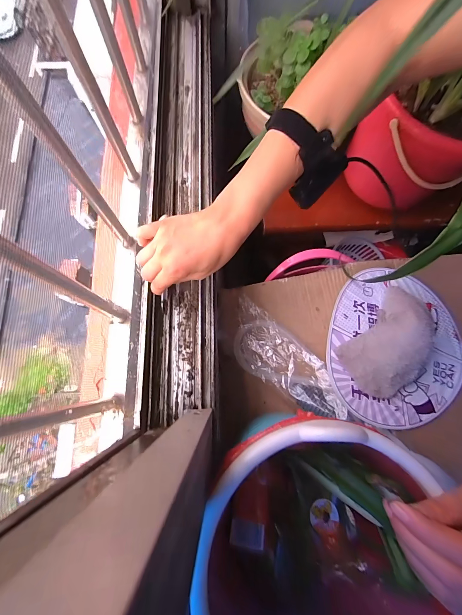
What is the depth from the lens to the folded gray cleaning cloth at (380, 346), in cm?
42.2
